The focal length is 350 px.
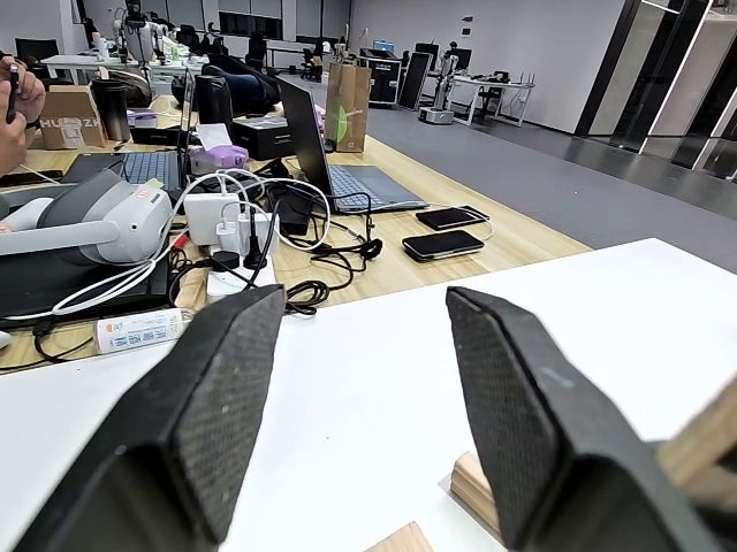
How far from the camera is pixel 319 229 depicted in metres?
0.72

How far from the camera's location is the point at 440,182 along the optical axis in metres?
1.08

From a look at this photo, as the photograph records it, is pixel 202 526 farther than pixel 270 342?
No

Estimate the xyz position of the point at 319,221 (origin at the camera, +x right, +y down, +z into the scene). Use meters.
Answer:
(-0.102, -0.138, 0.752)

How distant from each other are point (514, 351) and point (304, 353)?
1.216 ft

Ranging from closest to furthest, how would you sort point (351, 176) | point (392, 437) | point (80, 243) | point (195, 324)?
point (195, 324) < point (392, 437) < point (80, 243) < point (351, 176)

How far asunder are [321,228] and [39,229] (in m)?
0.43

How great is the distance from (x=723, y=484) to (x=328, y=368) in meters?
0.36

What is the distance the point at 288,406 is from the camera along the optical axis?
1.156 ft

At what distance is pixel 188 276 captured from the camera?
1.717 feet

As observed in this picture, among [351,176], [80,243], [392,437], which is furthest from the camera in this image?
[351,176]

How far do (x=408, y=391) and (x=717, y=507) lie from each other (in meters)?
0.33

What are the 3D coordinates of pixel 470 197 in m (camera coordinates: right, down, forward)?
(0.294, -0.249, 0.984)

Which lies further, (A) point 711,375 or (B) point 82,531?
(A) point 711,375

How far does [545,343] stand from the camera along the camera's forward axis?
0.221ft

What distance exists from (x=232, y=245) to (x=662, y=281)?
2.514ft

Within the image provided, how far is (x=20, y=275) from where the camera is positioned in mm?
448

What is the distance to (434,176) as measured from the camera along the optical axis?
1.12m

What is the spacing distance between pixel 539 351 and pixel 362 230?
683mm

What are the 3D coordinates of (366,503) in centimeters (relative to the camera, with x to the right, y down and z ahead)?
(0.0, 17.8, 28.5)

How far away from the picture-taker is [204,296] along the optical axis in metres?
0.48

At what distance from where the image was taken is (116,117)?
1075 mm

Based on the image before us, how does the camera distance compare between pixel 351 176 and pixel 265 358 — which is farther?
pixel 351 176
